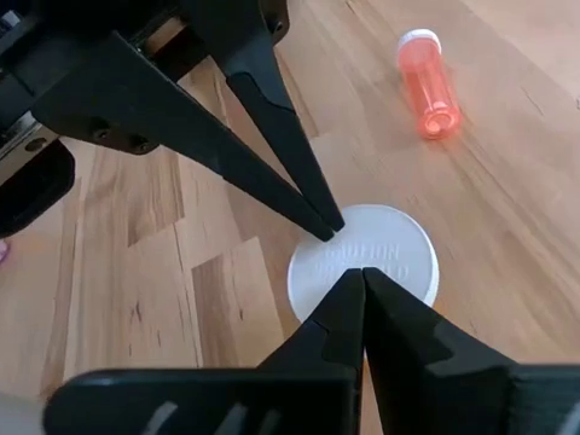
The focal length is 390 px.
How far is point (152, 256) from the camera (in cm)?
18.4
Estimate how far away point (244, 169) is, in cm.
11.6
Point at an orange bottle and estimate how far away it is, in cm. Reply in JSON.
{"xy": [421, 61], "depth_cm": 18.0}
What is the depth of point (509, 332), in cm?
12.4
